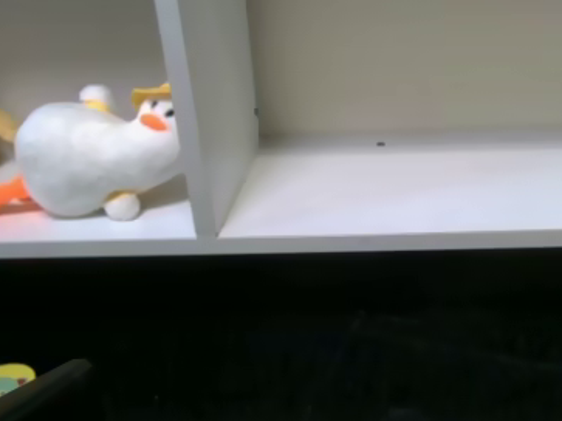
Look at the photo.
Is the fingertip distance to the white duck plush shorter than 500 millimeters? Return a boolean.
true

